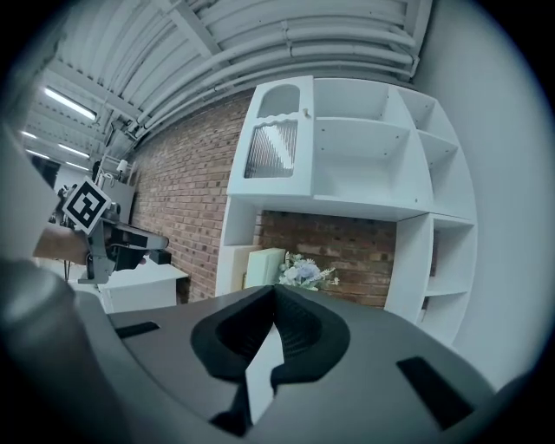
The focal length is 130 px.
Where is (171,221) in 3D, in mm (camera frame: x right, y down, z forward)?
(-946, 17, 1001)

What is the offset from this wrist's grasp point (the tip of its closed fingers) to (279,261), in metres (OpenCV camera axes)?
(0.020, 0.104, 0.373)

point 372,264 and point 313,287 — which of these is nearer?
point 313,287

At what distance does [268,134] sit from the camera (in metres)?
0.454

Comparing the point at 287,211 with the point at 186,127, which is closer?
the point at 287,211

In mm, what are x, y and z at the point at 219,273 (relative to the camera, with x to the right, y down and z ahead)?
(-199, 191, 425)

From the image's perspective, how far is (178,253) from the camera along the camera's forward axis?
0.924 m

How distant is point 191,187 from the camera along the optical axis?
973 millimetres

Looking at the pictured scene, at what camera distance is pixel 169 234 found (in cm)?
98.8

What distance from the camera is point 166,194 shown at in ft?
3.575

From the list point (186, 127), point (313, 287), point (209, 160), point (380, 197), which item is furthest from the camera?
point (186, 127)

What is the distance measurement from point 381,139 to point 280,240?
2.239ft

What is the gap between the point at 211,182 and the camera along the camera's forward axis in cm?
91.1

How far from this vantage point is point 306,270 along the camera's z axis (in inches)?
14.57

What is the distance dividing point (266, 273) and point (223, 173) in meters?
0.798

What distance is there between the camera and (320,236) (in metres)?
0.646

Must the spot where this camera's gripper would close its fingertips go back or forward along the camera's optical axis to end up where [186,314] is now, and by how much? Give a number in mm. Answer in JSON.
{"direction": "back", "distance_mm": 56}

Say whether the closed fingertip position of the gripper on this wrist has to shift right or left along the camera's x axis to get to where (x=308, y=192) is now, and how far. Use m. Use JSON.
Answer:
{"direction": "right", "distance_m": 0.100}

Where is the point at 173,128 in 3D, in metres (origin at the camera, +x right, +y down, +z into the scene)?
(-1.420, -1.264, 1.325)

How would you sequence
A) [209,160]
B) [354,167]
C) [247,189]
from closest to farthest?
[247,189], [354,167], [209,160]

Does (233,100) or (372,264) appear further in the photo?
(233,100)

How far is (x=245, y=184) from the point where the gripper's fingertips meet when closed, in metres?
0.385

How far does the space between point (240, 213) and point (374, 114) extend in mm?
934

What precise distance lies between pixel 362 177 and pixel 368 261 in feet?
1.377

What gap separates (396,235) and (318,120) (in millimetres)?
590

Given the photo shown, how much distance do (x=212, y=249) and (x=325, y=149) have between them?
0.896 metres

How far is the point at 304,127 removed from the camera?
402mm
